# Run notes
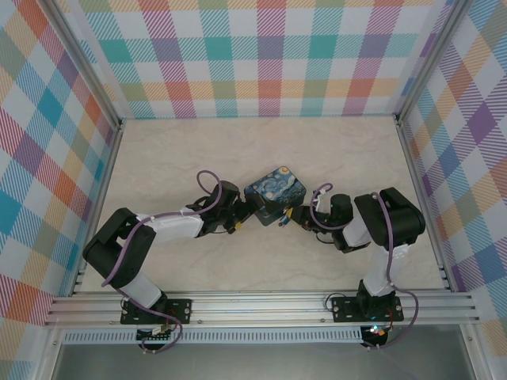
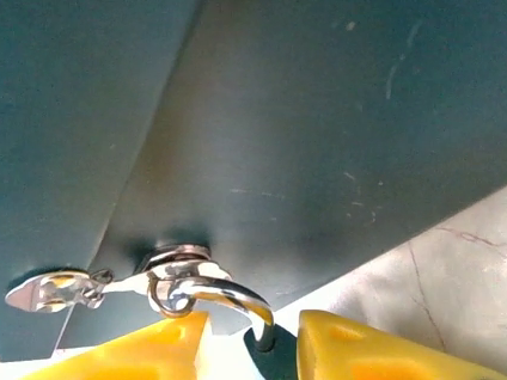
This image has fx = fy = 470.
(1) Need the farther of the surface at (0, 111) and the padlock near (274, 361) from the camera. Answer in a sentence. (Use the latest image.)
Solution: My answer is the padlock near (274, 361).
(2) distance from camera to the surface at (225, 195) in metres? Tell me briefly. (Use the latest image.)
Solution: About 0.066 meters.
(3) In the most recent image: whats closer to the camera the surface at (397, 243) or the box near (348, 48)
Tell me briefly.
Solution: Going with the box near (348, 48).
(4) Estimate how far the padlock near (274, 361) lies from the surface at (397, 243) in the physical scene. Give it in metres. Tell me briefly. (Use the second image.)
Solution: approx 0.035 meters
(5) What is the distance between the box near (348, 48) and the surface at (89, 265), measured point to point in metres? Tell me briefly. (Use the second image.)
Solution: Somewhere around 0.055 meters.
